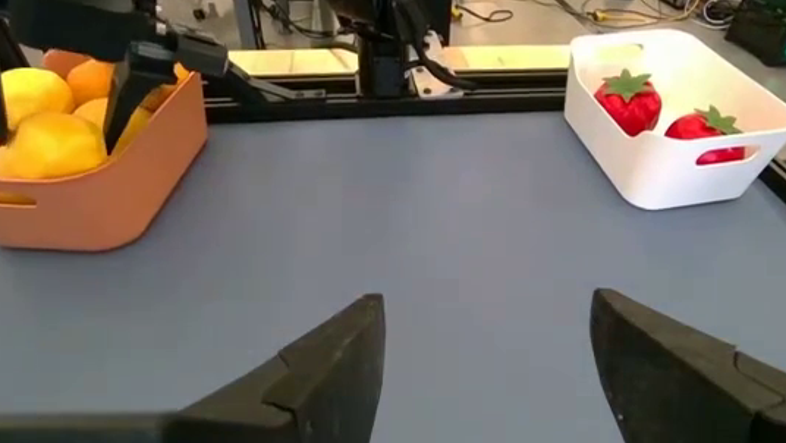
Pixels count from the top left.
Is the yellow dimpled lemon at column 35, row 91 closer to the right or left edge of the photo? Answer: left
After a horizontal flip of the picture, which one should I tell a viewer is the leftmost, the red strawberry at column 626, row 96 or the yellow dimpled lemon? Answer: the red strawberry
With the picture turned half a revolution, where would the red strawberry at column 626, row 96 lie relative to the gripper, right or left? Answer: left
